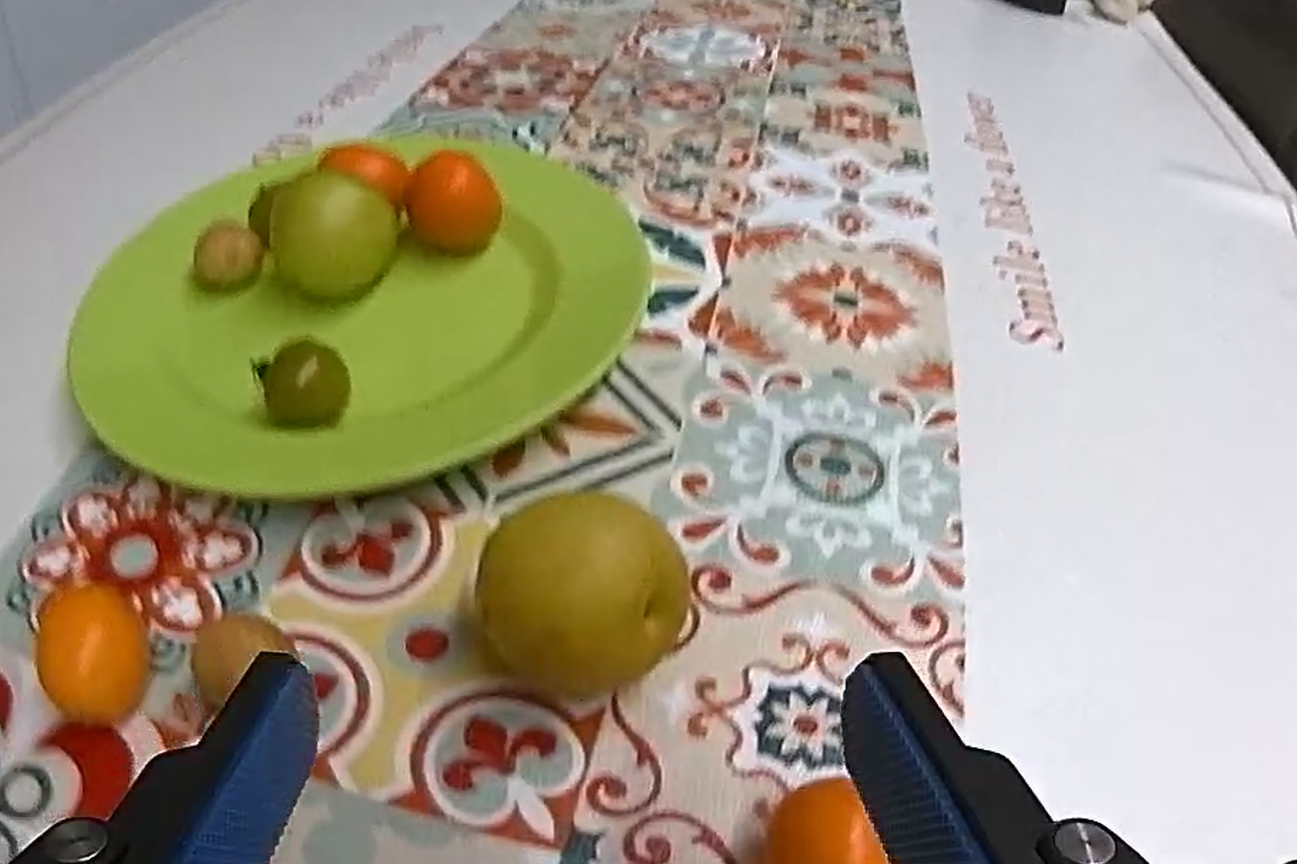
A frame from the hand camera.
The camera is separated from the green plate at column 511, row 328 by 31 centimeters.
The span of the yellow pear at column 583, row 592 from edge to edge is 5 centimeters.
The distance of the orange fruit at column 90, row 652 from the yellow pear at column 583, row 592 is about 12 centimeters.
